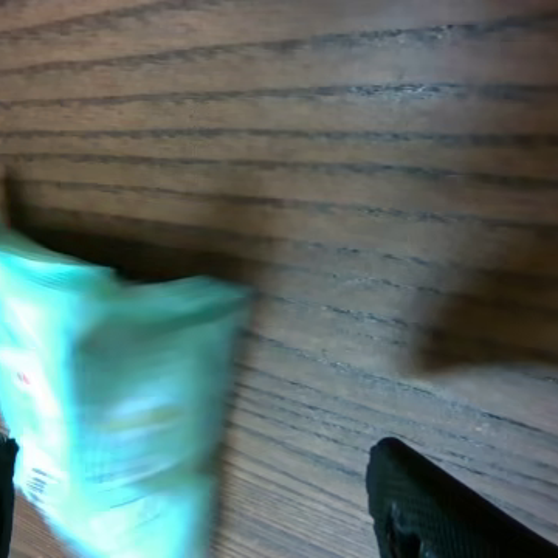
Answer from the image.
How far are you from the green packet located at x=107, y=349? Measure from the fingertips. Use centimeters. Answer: 3.5 centimeters
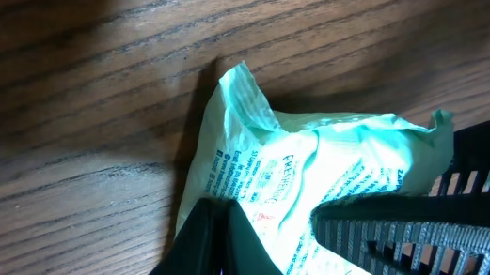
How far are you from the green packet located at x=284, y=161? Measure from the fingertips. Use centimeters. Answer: 2.7 centimeters
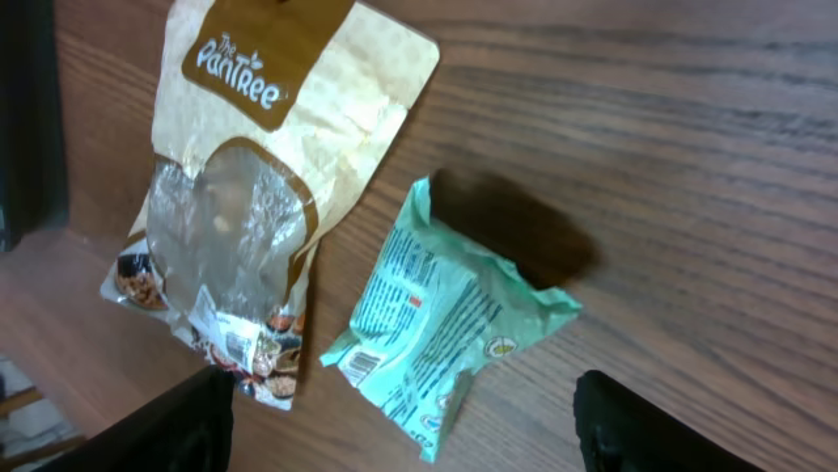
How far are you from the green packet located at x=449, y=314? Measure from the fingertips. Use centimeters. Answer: 7.6 centimeters
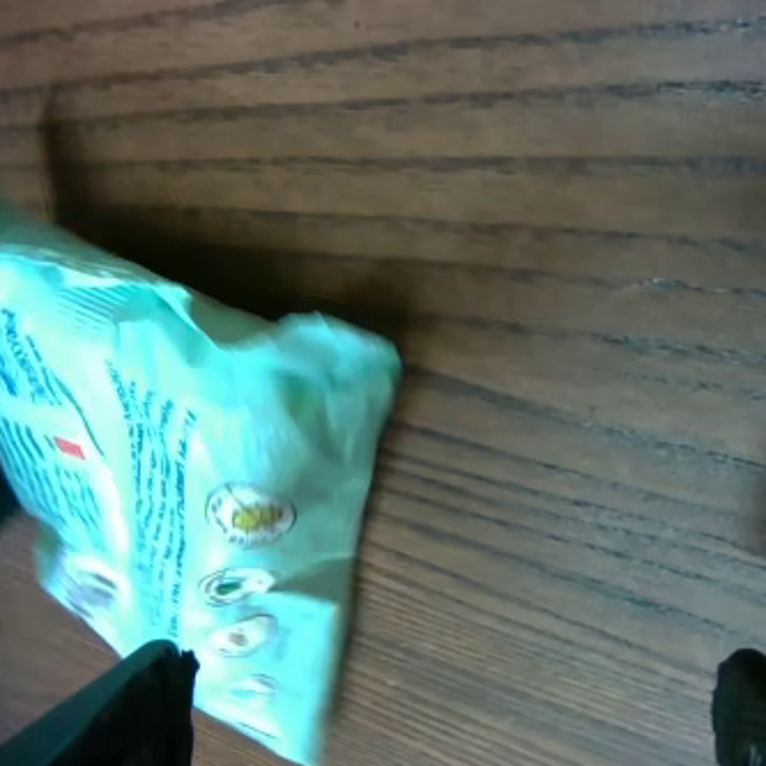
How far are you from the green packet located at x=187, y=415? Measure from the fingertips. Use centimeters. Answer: 5.5 centimeters
